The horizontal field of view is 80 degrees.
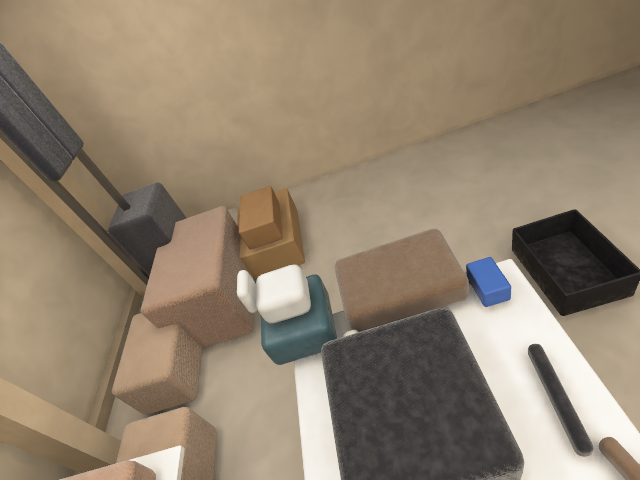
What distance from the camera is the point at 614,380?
230.5cm

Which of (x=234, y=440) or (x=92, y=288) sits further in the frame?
(x=92, y=288)

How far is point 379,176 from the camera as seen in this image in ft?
14.611

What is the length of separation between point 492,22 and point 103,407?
514.1 cm

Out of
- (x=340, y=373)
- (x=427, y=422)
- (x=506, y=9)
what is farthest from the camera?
(x=506, y=9)

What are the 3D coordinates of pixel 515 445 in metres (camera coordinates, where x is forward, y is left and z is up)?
(1.316, -0.673, -0.708)

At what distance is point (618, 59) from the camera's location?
4.329 m

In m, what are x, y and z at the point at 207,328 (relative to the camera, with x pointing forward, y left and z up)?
(3.250, 0.957, -0.753)

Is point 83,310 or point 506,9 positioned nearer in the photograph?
point 83,310

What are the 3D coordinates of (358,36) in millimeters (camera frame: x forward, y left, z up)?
(3803, -383, 2025)

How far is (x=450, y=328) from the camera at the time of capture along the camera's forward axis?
1672mm

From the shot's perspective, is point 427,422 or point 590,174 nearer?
point 427,422

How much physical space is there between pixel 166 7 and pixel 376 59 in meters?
2.049

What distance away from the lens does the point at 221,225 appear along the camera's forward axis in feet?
11.517

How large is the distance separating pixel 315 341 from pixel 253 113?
301.6 centimetres

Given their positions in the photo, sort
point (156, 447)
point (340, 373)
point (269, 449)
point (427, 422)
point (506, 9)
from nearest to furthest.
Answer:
point (427, 422)
point (340, 373)
point (156, 447)
point (269, 449)
point (506, 9)

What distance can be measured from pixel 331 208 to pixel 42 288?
2785 millimetres

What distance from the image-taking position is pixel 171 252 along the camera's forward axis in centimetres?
343.8

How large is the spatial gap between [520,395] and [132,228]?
3158mm

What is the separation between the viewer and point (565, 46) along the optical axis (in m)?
4.150

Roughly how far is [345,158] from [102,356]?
3327mm

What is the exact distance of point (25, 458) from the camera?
2579 millimetres

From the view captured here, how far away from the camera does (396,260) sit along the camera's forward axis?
208.8 cm
